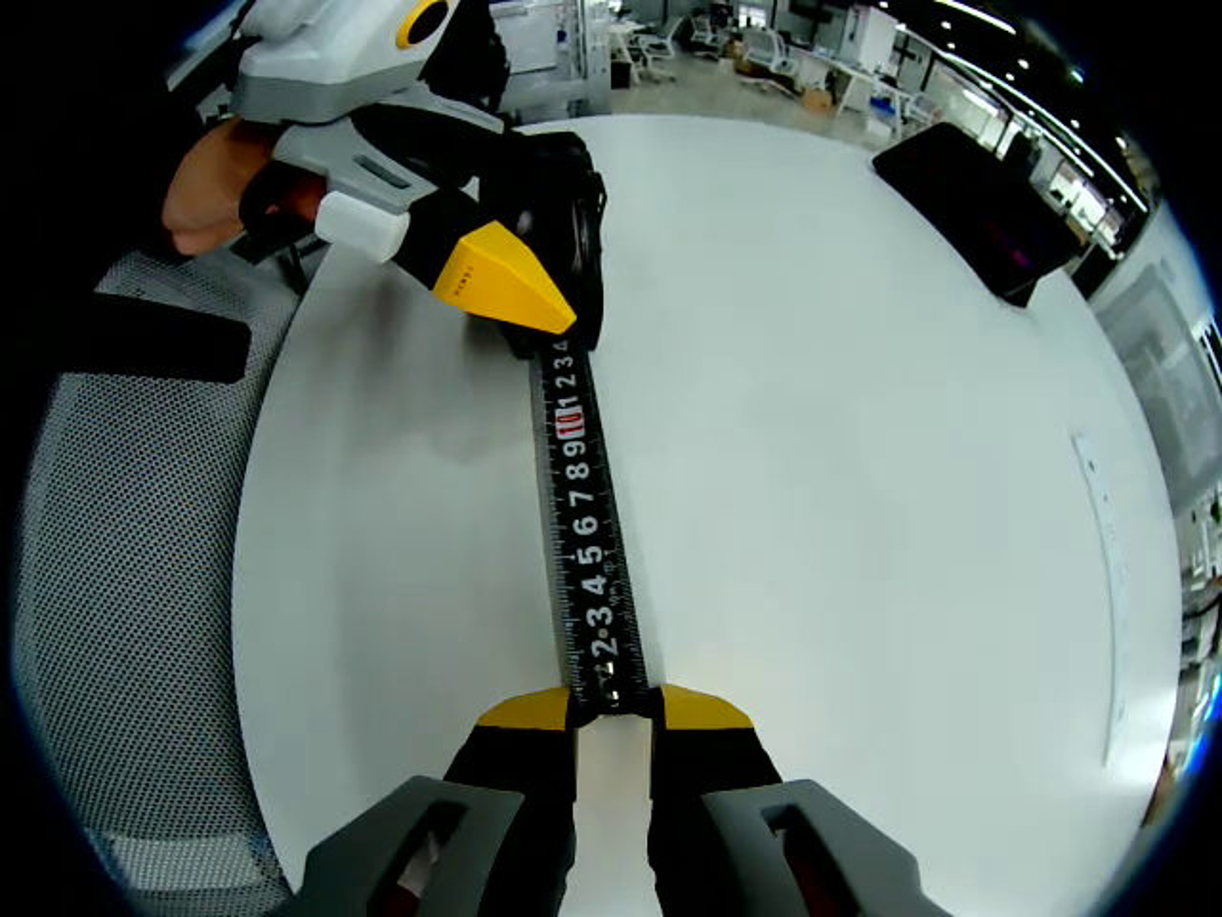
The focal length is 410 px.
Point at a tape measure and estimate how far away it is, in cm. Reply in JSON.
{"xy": [592, 591], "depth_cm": 11.9}
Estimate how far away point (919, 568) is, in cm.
13.9
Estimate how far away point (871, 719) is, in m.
0.12
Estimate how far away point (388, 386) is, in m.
0.17
